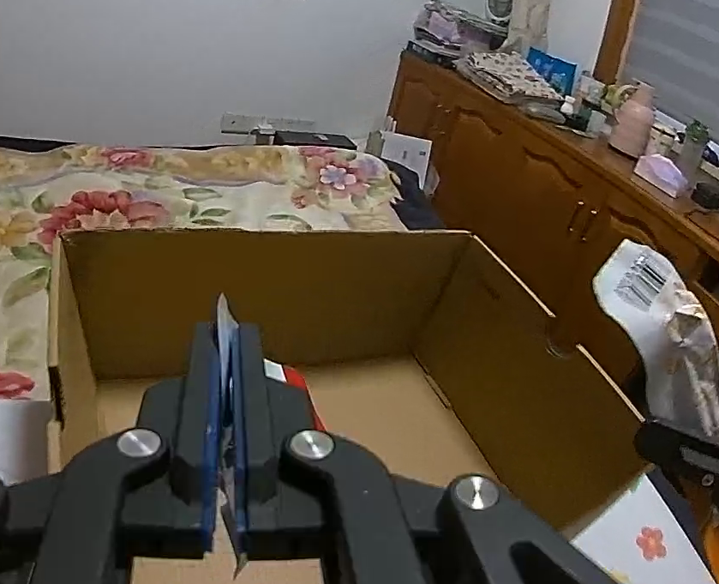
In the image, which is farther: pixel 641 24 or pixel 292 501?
pixel 641 24

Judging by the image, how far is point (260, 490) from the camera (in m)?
0.077

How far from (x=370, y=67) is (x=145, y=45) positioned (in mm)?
970

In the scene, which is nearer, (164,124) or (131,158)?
(131,158)

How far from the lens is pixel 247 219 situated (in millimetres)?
1092

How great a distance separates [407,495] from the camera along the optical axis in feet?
0.263

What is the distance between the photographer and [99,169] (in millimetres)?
1051

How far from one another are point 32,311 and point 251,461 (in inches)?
30.31

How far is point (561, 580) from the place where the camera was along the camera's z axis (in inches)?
2.42

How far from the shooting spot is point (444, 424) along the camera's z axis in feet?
1.340

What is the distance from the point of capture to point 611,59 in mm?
1683

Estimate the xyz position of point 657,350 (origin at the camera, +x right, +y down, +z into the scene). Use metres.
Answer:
(0.111, 0.025, 0.171)

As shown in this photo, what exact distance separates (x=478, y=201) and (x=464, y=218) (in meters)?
0.104

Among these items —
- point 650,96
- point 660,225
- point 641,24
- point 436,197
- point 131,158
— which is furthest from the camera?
point 436,197

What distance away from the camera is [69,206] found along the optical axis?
919mm

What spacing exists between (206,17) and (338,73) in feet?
2.056

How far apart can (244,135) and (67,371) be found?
6.638 feet

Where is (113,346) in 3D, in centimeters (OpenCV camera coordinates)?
(-16.0, 4.0, 32.1)

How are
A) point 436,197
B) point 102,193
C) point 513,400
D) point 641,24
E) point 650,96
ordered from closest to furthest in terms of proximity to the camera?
point 513,400, point 102,193, point 650,96, point 641,24, point 436,197

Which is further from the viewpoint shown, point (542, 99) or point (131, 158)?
point (542, 99)

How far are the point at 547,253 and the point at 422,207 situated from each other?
0.503 metres

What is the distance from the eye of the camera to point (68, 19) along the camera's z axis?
1440mm

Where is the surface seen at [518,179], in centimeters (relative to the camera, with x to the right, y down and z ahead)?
(54.3, -34.9, 168.0)
